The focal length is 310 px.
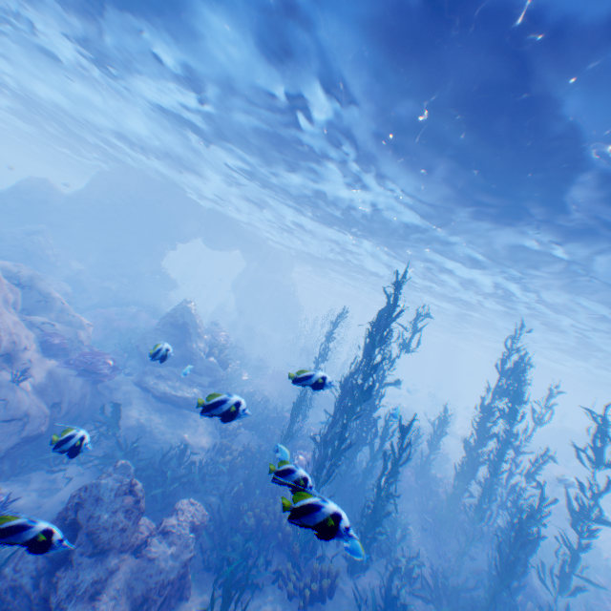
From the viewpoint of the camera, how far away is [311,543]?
8758mm

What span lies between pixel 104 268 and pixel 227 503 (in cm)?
2532

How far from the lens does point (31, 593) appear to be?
5.05 metres

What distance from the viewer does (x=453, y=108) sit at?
776 centimetres

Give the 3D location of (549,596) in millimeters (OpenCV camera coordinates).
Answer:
(9257, 11032, 11594)

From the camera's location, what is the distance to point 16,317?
966 cm

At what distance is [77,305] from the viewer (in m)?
21.2

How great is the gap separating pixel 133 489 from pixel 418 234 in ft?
51.7

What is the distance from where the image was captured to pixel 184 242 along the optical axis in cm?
3041

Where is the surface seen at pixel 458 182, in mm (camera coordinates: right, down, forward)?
(5325, -4263, 10617)

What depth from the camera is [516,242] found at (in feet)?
42.6

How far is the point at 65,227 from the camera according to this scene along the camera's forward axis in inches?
998

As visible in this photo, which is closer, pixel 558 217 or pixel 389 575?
pixel 389 575

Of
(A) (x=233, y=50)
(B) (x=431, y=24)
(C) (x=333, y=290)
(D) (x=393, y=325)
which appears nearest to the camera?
(B) (x=431, y=24)

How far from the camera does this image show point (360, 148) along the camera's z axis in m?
11.0

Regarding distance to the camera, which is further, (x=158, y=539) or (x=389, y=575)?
(x=389, y=575)

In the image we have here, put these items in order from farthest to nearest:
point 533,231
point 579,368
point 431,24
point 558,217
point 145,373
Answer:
point 579,368 > point 145,373 > point 533,231 > point 558,217 > point 431,24

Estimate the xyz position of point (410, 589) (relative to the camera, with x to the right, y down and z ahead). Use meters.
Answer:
(2.89, 7.79, 8.38)

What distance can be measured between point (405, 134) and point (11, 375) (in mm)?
13396

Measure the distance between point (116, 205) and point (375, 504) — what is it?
2940 centimetres

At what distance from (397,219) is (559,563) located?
538 inches

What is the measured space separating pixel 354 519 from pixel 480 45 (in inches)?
522

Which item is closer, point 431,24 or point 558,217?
point 431,24
